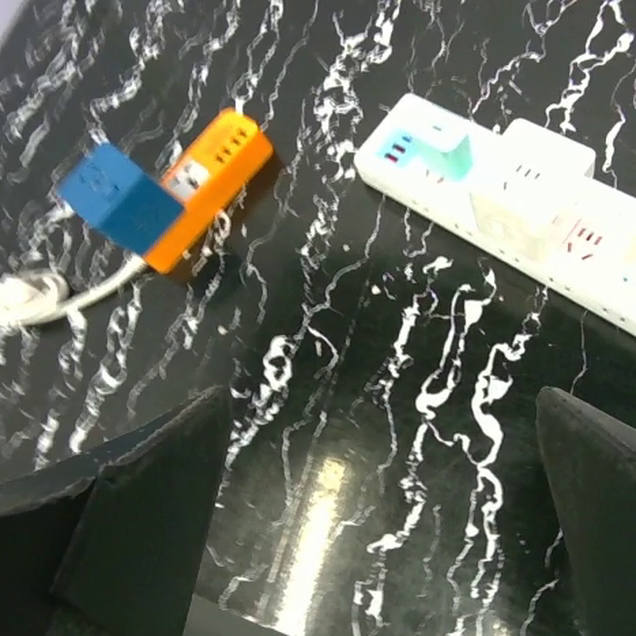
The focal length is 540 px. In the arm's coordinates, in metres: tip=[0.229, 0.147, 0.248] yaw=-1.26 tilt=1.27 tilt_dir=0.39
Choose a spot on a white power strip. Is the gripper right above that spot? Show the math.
White power strip: at (516, 191)
Going straight down, the gripper lands at: (477, 488)
Error right in the image ≈ 0.047 m
Error up in the image ≈ 0.166 m
Image right, in the arm's axes = (cos(yaw), sin(yaw)) = (cos(-1.26), sin(-1.26)) = (0.306, -0.952)
Image up, in the arm's axes = (-sin(yaw), cos(yaw)) = (0.952, 0.306)
Move = error right × image right + error up × image up = 0.047 × (0.306, -0.952) + 0.166 × (0.952, 0.306) = (0.172, 0.006) m
Target = tip + move = (0.229, 0.147) + (0.172, 0.006) = (0.401, 0.153) m
Distance to move = √(0.172² + 0.006²) = 0.172 m
Lined up (within 0.02 m)? 0.172 ≥ 0.02, so no
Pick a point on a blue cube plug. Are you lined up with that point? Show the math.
Blue cube plug: at (112, 194)
Going straight down, the gripper lands at: (477, 488)
Error right in the image ≈ -0.257 m
Error up in the image ≈ 0.220 m
Image right, in the arm's axes = (cos(yaw), sin(yaw)) = (cos(-1.26), sin(-1.26)) = (0.306, -0.952)
Image up, in the arm's axes = (-sin(yaw), cos(yaw)) = (0.952, 0.306)
Move = error right × image right + error up × image up = -0.257 × (0.306, -0.952) + 0.220 × (0.952, 0.306) = (0.131, 0.312) m
Target = tip + move = (0.229, 0.147) + (0.131, 0.312) = (0.360, 0.459) m
Distance to move = √(0.131² + 0.312²) = 0.338 m
Lined up (within 0.02 m)? 0.338 ≥ 0.02, so no
